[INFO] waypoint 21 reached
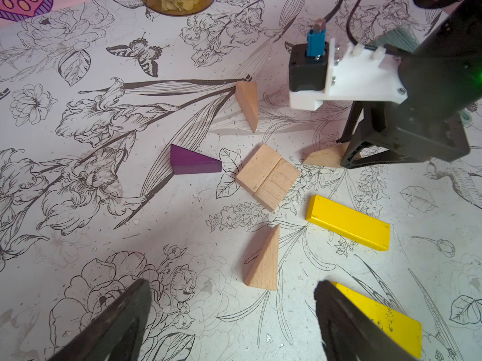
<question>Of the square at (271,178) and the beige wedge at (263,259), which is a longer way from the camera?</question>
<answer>the square</answer>
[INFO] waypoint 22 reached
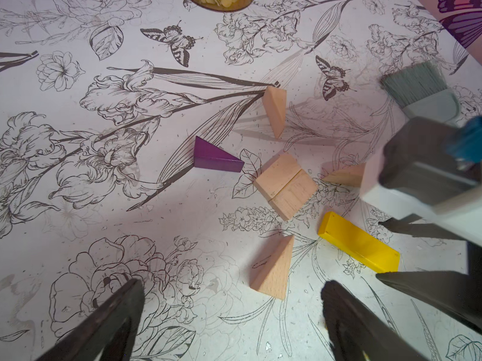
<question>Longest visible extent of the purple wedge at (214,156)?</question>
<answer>5.6 centimeters</answer>
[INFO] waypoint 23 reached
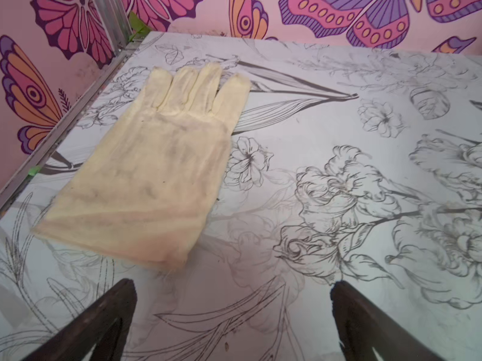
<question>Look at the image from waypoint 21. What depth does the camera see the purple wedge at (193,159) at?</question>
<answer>23.2 centimeters</answer>
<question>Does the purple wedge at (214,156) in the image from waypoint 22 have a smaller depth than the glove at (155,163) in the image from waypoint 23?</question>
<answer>no</answer>
